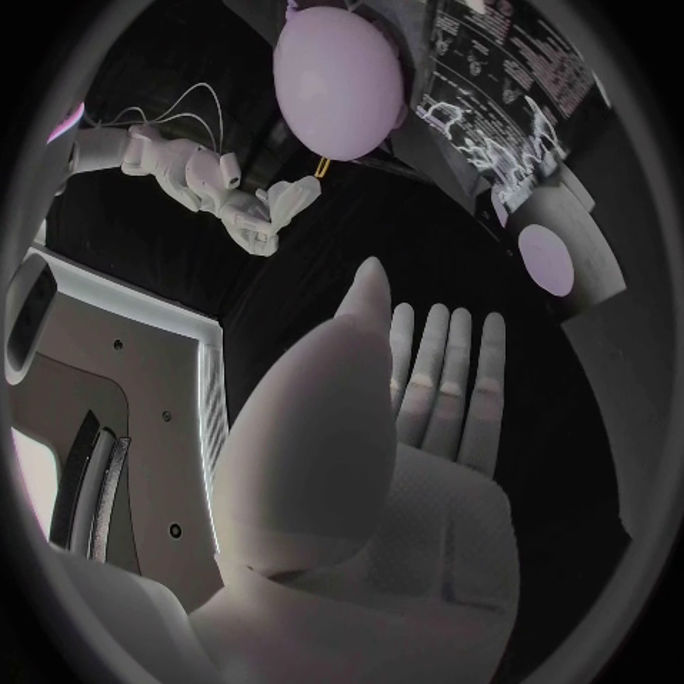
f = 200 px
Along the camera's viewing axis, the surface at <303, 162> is 107 cm out.
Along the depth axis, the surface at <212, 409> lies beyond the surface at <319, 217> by 26 cm.
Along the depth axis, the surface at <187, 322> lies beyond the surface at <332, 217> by 43 cm.
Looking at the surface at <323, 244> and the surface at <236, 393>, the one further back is the surface at <236, 393>.
